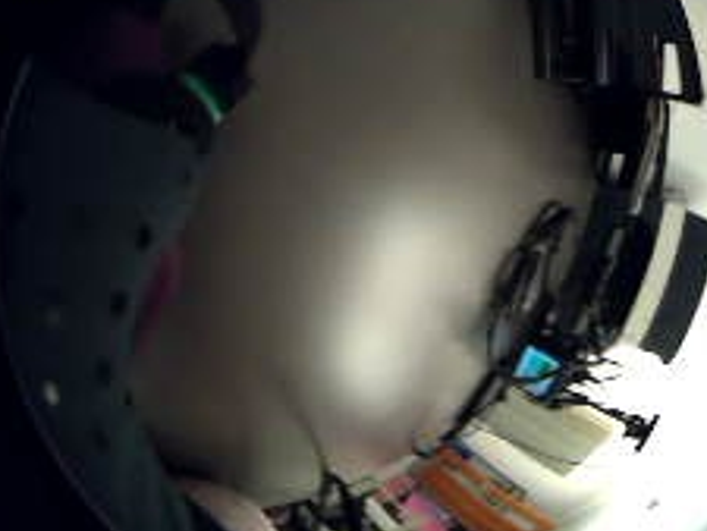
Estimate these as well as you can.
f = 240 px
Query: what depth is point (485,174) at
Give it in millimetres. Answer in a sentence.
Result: Point (485,174) sits about 133 millimeters away.
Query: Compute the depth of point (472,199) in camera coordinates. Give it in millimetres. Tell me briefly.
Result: 138 millimeters from the camera.
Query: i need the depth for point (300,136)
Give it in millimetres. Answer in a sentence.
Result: It's 82 millimeters away.
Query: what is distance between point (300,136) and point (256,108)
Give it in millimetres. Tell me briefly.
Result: Estimated: 19 millimeters.
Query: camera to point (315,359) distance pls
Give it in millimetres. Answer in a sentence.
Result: I'd estimate 143 millimeters.
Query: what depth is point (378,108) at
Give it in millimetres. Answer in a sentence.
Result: That's 87 millimeters.
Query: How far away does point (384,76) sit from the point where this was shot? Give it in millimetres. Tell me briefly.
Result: Around 80 millimeters.
